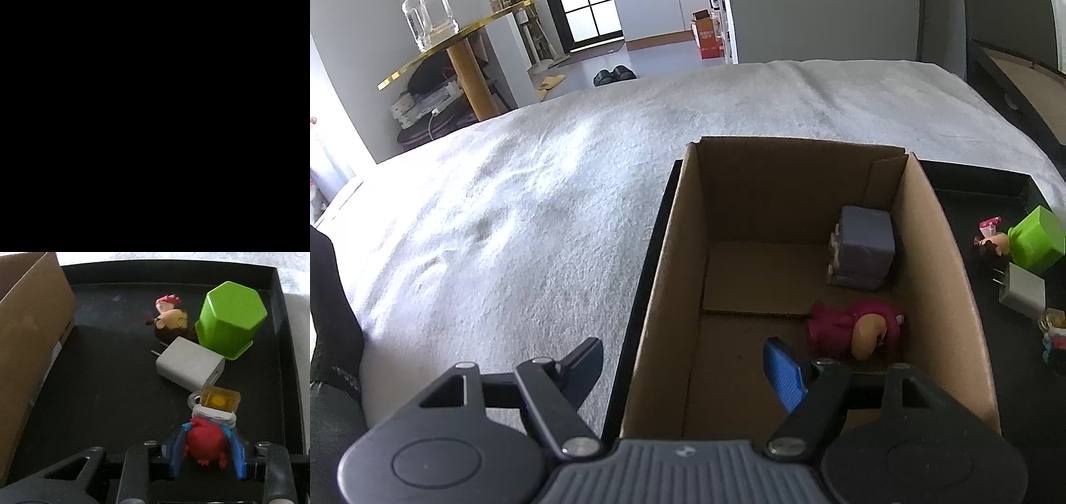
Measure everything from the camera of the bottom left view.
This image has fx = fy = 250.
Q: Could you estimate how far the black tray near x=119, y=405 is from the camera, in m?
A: 0.195
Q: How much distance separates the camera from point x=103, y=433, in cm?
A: 18.3
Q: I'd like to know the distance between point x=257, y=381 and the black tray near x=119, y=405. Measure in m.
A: 0.109
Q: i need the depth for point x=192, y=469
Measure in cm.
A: 15.6
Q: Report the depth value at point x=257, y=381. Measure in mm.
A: 187
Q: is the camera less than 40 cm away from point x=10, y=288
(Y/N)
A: Y
